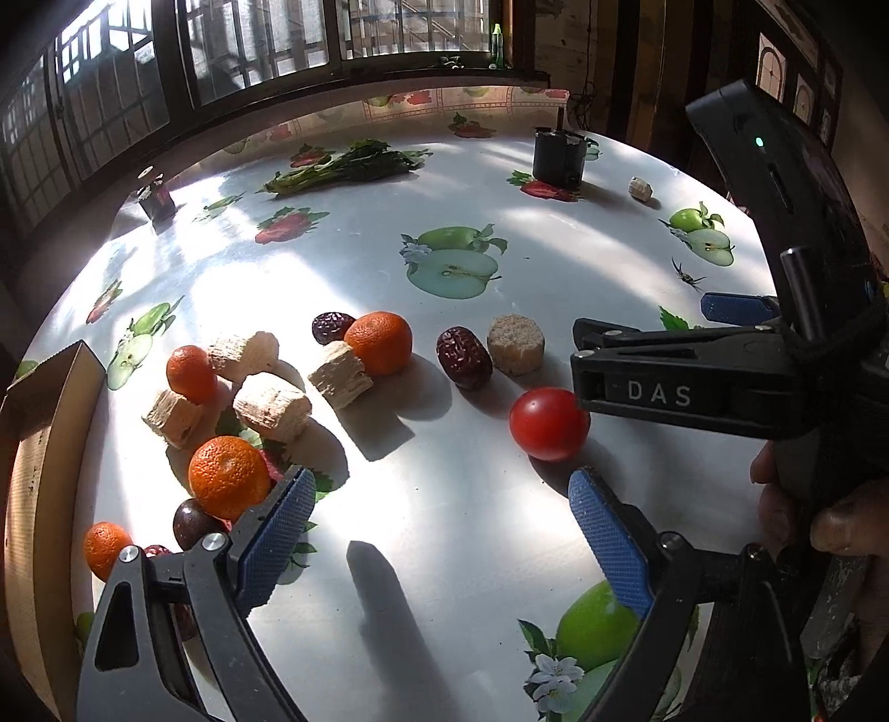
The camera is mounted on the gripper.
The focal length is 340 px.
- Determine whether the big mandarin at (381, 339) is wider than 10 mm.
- yes
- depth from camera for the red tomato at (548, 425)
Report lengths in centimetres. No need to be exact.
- 12 cm
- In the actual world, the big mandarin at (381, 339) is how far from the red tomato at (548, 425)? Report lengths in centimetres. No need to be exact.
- 8 cm
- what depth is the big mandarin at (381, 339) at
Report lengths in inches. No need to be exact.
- 6 in
